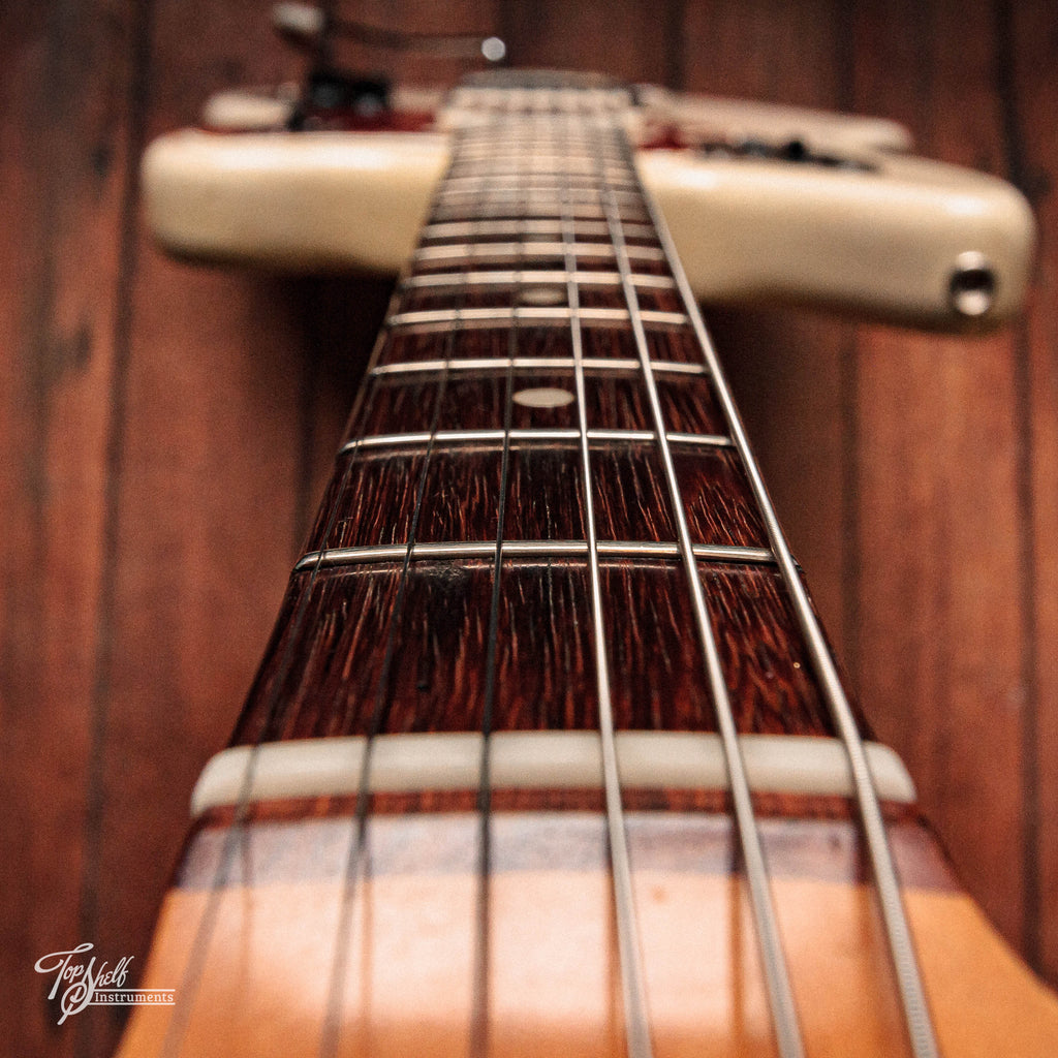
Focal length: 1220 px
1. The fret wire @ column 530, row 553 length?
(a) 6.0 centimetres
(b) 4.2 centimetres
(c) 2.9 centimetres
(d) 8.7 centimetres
(b) 4.2 centimetres
